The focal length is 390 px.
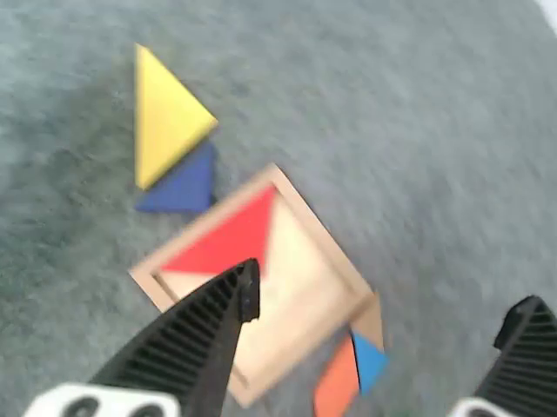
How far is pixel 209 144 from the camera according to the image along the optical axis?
27.8 cm

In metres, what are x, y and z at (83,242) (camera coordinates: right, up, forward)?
(-0.132, -0.022, 0.257)

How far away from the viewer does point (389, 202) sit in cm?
31.0

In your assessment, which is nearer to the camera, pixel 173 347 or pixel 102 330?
pixel 173 347

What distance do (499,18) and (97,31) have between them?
326 millimetres

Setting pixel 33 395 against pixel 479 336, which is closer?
pixel 33 395

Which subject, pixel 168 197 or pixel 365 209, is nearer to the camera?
pixel 168 197

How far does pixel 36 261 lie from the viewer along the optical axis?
0.250 metres

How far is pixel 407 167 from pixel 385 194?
3.0 cm

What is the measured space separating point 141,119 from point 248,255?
4.64 inches

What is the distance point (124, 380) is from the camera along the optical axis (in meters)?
0.078

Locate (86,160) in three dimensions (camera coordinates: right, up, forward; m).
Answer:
(-0.131, 0.032, 0.258)

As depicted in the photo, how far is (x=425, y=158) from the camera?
320mm

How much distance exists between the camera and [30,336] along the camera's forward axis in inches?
9.75

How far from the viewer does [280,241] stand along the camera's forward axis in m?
0.285

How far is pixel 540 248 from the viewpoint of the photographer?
0.343 m

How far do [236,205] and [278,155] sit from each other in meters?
0.050

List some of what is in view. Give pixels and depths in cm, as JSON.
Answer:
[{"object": "yellow triangle", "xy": [166, 121], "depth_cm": 27.0}, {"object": "dark blue triangle", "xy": [178, 187], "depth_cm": 26.8}, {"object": "red triangle", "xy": [221, 238], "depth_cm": 27.0}, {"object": "wooden tray", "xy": [299, 301], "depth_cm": 28.7}]
